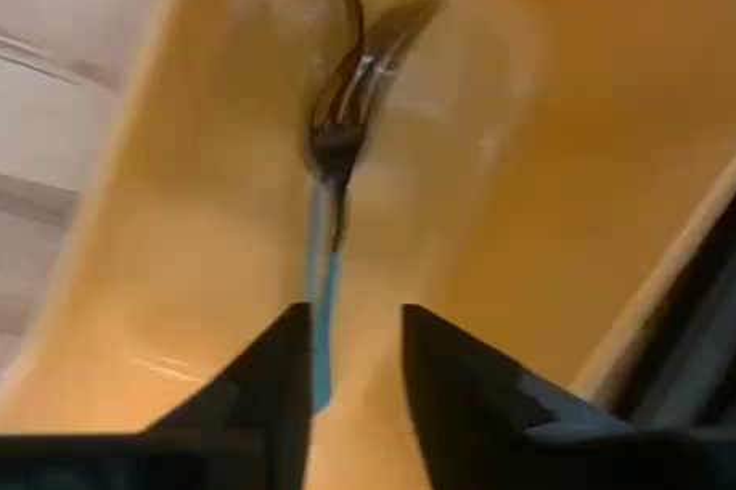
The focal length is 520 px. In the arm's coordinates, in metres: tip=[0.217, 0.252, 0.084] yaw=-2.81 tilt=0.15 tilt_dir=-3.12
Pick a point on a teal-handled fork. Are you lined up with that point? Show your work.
Teal-handled fork: pixel (327, 201)
Going straight down, the gripper lands at: (306, 187)
Gap right in the image ≈ 0.008 m
Gap up in the image ≈ -0.006 m
Image right, in the arm's axes = (cos(yaw), sin(yaw)) = (cos(-2.81), sin(-2.81)) = (-0.946, -0.326)
Image up, in the arm's axes = (-sin(yaw), cos(yaw)) = (0.326, -0.946)
Move = gap right · image right + gap up · image up = 0.008 · (-0.946, -0.326) + (-0.006) · (0.326, -0.946) = (-0.010, 0.003) m
New position = tip + move = (0.217, 0.252) + (-0.010, 0.003) = (0.207, 0.255) m
Length of the move = √((-0.010)² + 0.003²) = 0.010 m
Lined up (within 0.02 m)? 0.010 < 0.02, so yes
